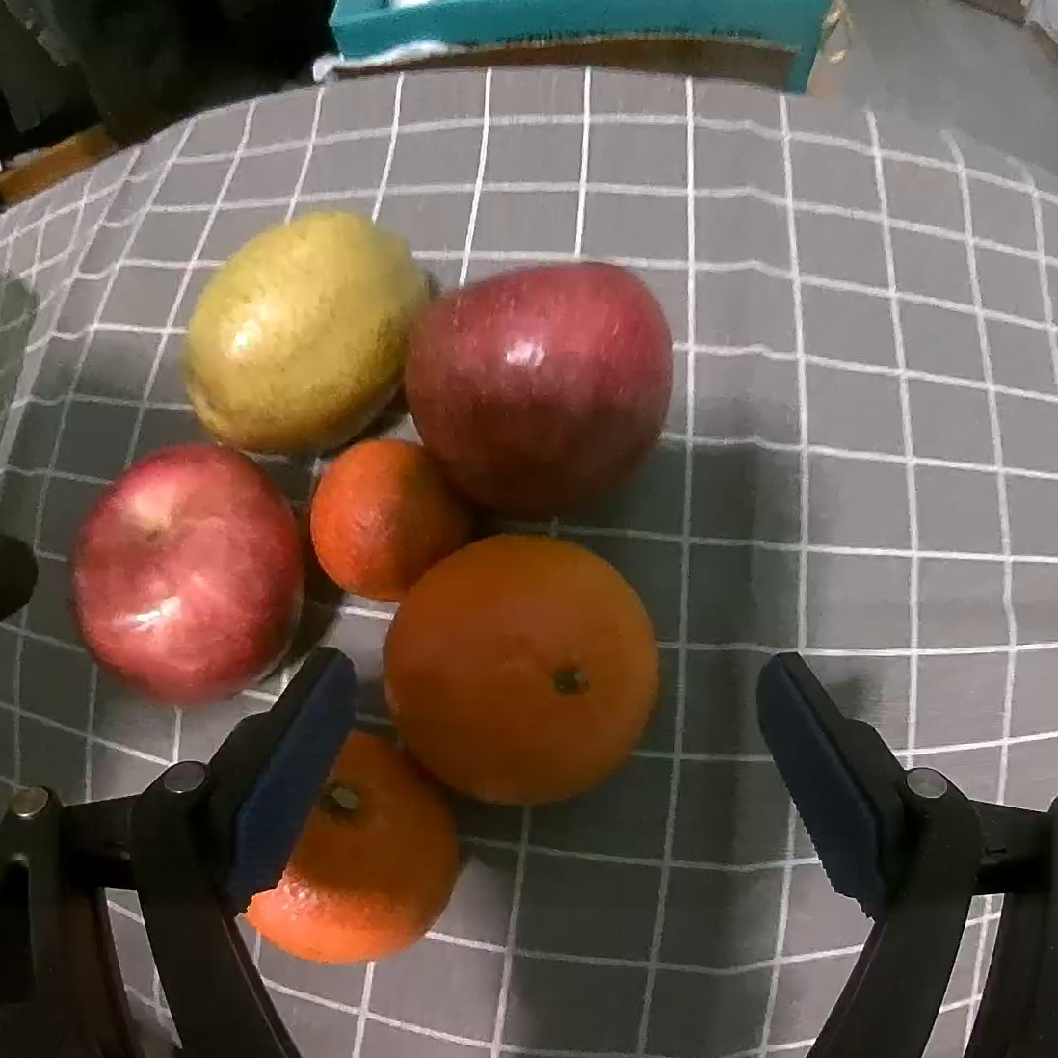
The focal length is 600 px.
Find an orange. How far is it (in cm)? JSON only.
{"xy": [518, 656], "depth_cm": 11.8}
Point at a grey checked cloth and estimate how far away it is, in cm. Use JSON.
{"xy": [946, 461], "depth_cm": 17.5}
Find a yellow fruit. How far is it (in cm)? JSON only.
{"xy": [299, 330], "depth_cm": 13.3}
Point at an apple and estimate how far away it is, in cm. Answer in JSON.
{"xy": [186, 556], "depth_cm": 12.0}
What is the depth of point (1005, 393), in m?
0.177
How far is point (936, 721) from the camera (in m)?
0.152
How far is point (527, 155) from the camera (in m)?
0.205
